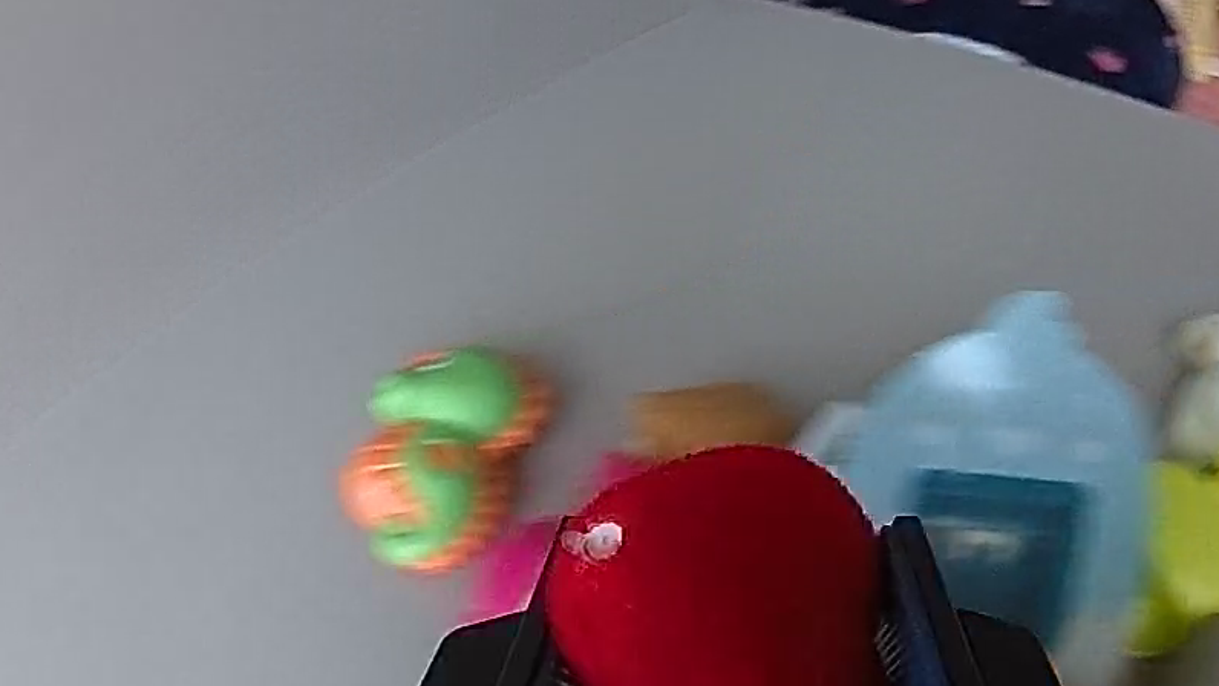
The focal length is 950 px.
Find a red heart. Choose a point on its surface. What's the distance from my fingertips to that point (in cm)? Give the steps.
Where the fingertips would meet: at (746, 586), depth: about 13.1 cm
Red heart: at (709, 596), depth: about 9.6 cm
Forward = object depth - fingertip depth = 9.6 - 13.1 = -3.5 cm
Right of the fingertips: about -0.4 cm
Down from the fingertips: about -0.8 cm
Distance = sqrt(forward^2 + right^2 + down^2) = sqrt((-3.5)^2 + (-0.4)^2 + (-0.8)^2) = 3.6 cm
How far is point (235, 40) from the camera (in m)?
0.330
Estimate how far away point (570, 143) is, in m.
0.429
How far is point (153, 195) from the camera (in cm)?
32.1
